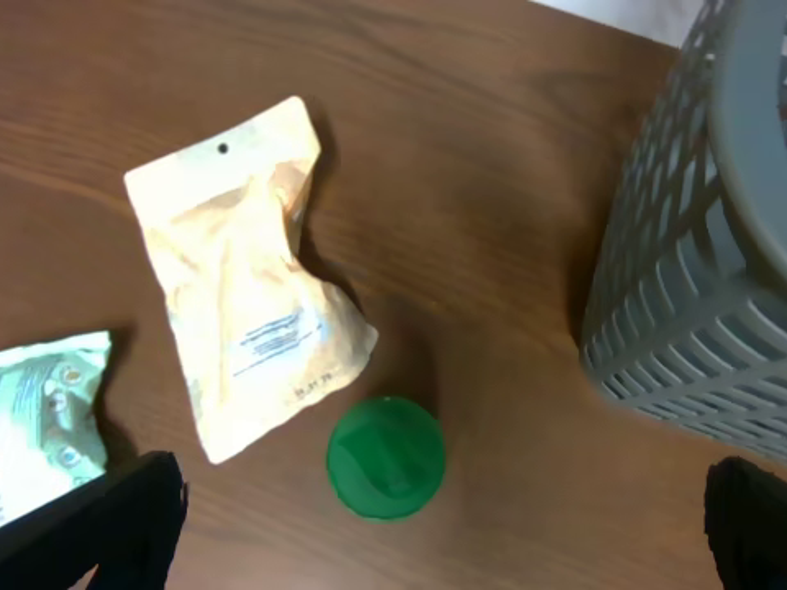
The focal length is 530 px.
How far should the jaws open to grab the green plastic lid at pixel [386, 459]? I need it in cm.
6.3 centimeters
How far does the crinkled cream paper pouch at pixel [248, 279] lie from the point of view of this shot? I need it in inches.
14.2 inches
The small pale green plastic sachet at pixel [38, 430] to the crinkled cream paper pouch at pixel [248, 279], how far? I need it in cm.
14.5 centimeters
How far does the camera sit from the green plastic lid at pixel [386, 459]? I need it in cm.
28.7 centimeters
